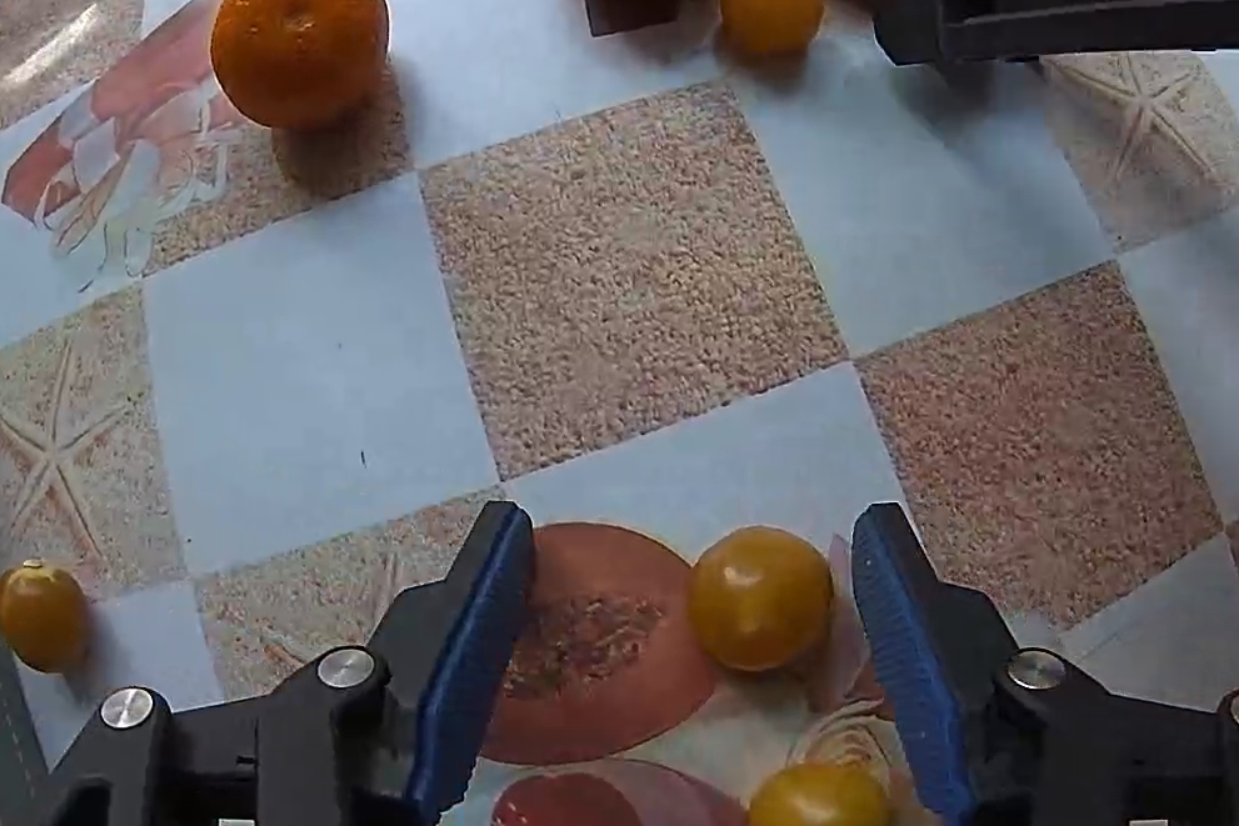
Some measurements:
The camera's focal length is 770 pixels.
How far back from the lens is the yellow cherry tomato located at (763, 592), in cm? 10.8 centimetres
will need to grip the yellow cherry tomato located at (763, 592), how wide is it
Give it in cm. 2.2 centimetres
